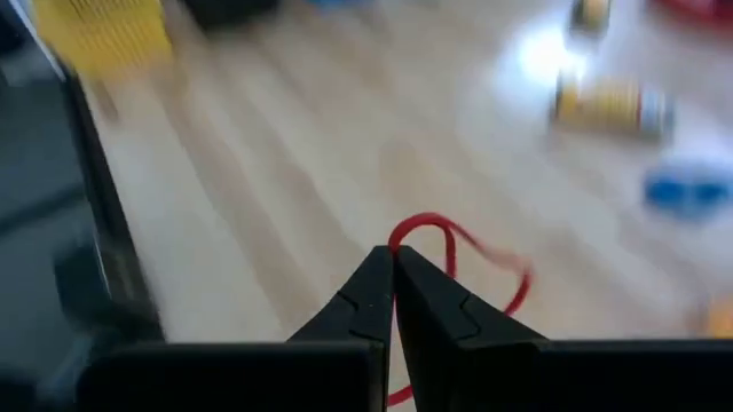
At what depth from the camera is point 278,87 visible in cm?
36.9

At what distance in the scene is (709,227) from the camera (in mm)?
270

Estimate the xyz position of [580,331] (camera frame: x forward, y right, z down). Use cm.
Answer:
(23.7, 13.8, 8.2)

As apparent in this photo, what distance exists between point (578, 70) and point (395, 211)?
0.244m

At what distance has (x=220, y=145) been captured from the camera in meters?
0.331

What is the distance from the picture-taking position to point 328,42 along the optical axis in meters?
0.403

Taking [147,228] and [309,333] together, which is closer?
[309,333]

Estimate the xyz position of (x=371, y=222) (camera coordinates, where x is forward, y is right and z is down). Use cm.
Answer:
(28.6, 0.5, 1.5)

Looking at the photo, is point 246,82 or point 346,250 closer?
point 346,250

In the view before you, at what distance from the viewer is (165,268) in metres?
0.272

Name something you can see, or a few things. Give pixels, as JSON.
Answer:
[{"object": "thin red rubber band", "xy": [451, 245]}]

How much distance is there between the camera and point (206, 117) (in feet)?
1.148

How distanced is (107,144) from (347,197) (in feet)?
0.752

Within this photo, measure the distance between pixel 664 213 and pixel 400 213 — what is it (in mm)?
198

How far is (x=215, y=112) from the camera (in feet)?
1.159

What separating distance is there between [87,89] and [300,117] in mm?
230

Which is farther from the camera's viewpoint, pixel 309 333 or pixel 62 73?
pixel 62 73

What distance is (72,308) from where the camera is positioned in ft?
0.669
